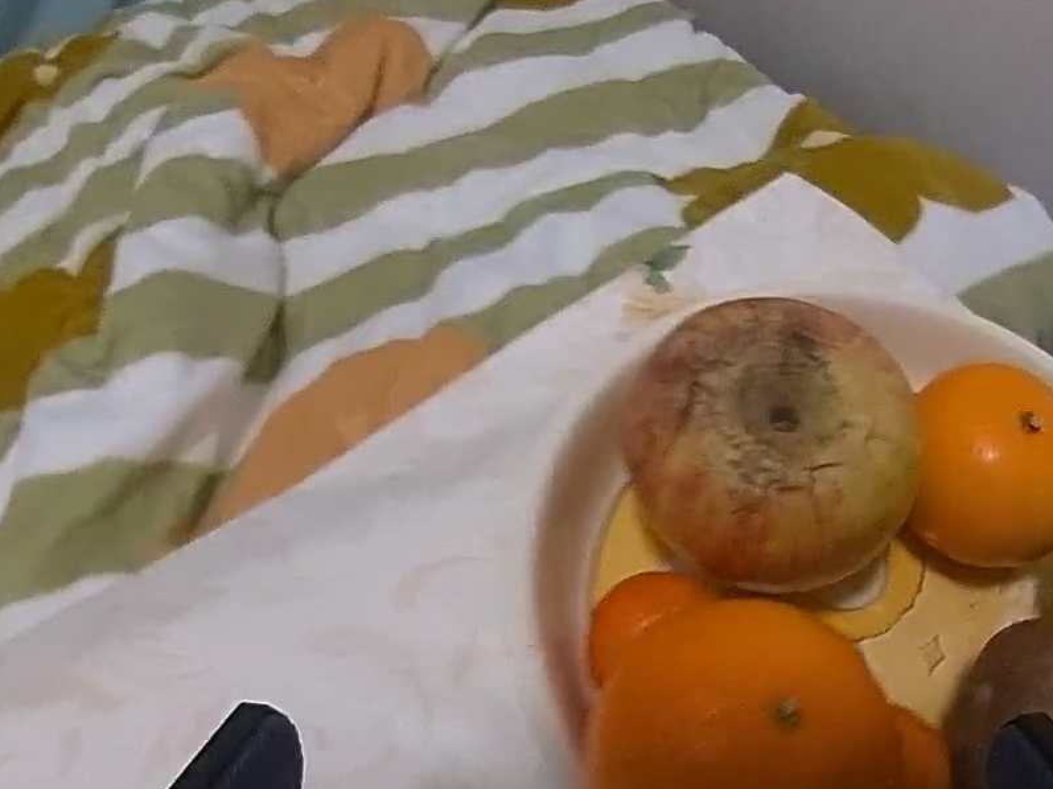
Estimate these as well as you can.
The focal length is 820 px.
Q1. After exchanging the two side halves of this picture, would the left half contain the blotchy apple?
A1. yes

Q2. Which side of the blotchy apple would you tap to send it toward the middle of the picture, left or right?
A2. right

